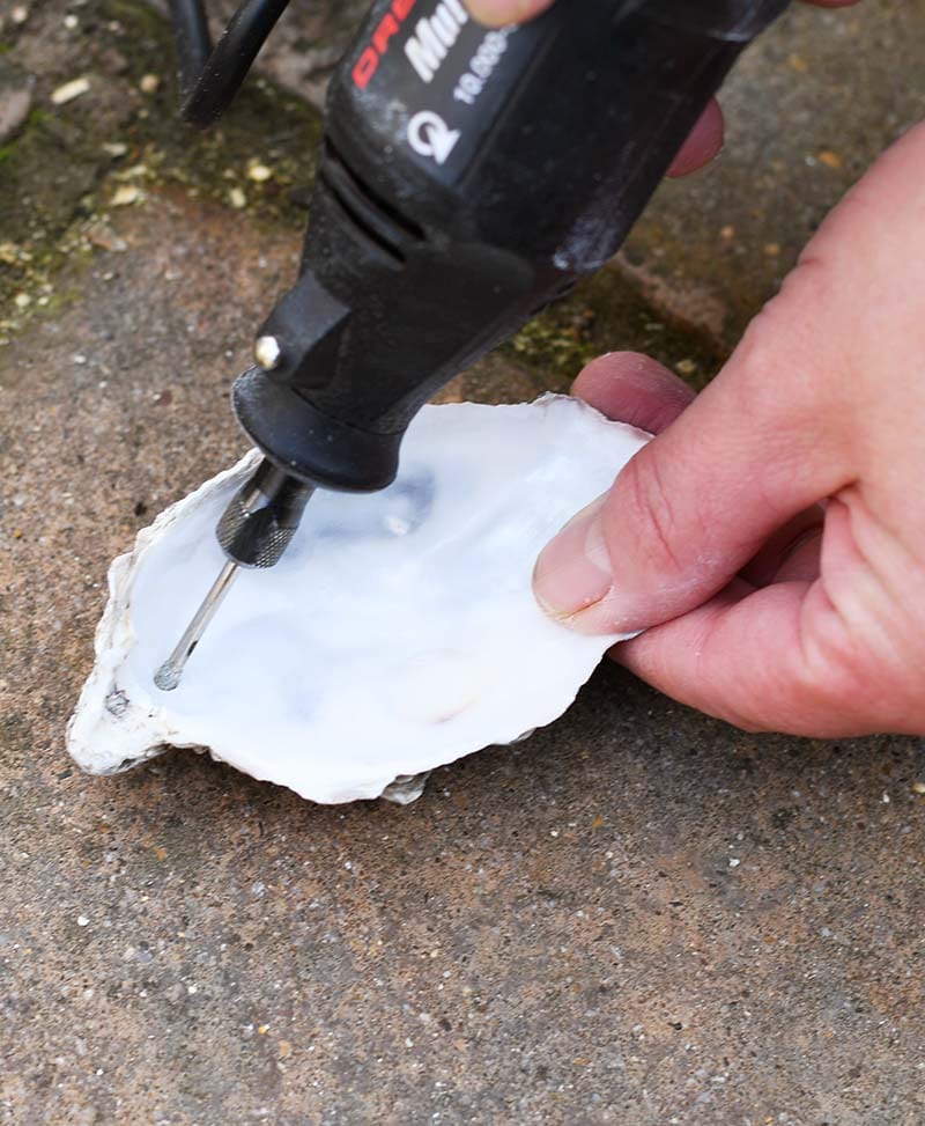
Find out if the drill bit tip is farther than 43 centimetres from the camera no
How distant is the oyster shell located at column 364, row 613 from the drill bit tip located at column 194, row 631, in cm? about 3.0 centimetres
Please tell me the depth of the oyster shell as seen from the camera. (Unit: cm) about 30.4 centimetres
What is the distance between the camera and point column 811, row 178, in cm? about 37.7 centimetres
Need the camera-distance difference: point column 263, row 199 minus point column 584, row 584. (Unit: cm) about 7.3 centimetres
